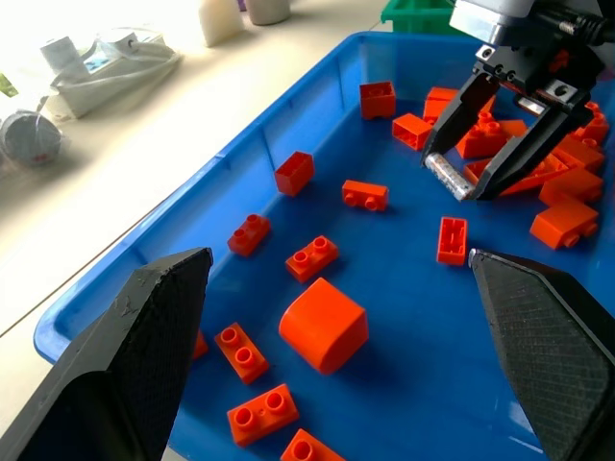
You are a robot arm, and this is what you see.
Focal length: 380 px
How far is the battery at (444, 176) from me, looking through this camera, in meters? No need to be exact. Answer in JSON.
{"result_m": 0.26}

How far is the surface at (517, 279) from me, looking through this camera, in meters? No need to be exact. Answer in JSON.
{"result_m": 0.08}

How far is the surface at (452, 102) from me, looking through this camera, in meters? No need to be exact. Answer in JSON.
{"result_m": 0.25}

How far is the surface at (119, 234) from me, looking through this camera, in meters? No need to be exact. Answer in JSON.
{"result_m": 0.27}

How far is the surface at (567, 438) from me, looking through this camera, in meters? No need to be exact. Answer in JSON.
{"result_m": 0.06}

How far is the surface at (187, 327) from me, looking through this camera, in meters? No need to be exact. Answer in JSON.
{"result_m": 0.08}

